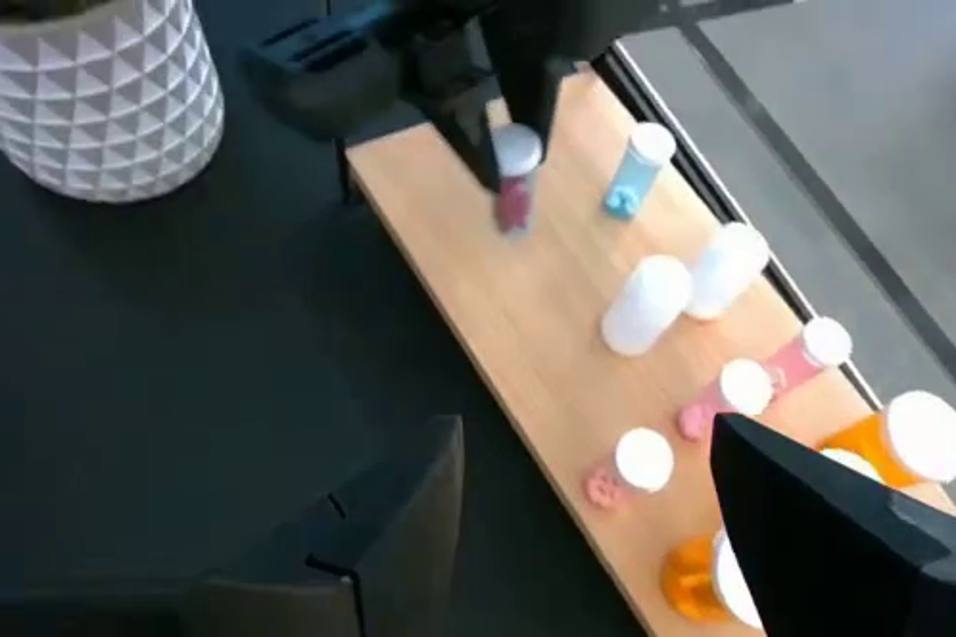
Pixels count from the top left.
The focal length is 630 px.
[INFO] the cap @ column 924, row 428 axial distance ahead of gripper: 6.9 inches
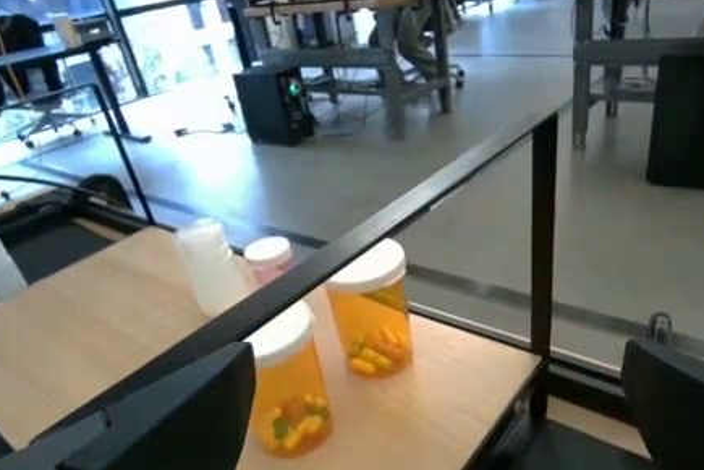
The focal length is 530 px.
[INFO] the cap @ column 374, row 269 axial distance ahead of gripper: 6.0 inches
